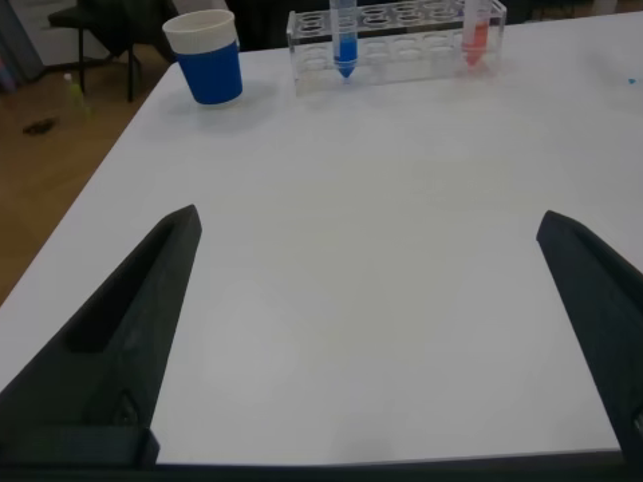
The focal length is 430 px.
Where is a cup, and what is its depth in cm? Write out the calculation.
Pixel: (200, 32)
Endpoints: (178, 62), (238, 54)
Span in pixels = sqrt((238 - 178)^2 + (62 - 54)^2) = 61 px
Real span ≈ 6.5 cm
Distance from the camera = focal length * real span / span in pixels = 430 * 6.5 / 61 = 45.8 cm
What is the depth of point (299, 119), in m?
0.47
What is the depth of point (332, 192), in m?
0.37
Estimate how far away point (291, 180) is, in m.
0.39
